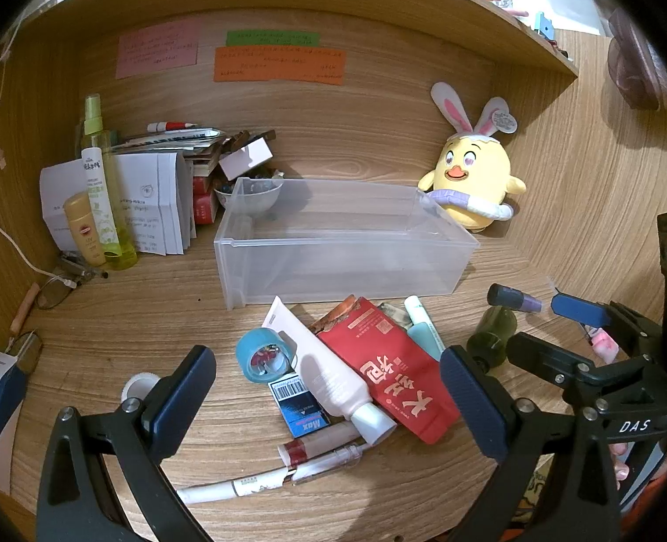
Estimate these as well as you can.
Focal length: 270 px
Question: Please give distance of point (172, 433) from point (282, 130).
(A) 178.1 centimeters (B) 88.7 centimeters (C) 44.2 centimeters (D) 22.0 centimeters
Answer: C

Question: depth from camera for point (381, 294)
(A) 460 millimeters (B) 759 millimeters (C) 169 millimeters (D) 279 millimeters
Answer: D

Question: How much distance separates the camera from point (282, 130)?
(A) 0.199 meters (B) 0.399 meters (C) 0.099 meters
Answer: B

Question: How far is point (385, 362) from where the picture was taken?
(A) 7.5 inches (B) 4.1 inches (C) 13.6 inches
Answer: A

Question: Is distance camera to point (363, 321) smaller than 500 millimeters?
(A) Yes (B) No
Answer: A

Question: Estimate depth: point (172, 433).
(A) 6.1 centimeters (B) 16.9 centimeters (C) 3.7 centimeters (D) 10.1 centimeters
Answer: A

